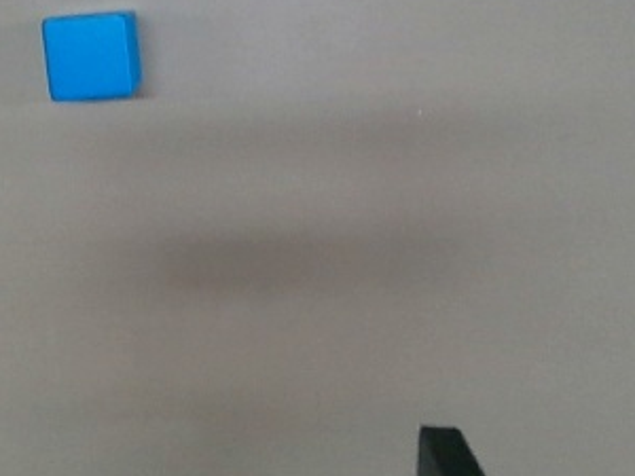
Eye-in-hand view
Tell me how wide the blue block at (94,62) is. I'd put it at 55 mm.
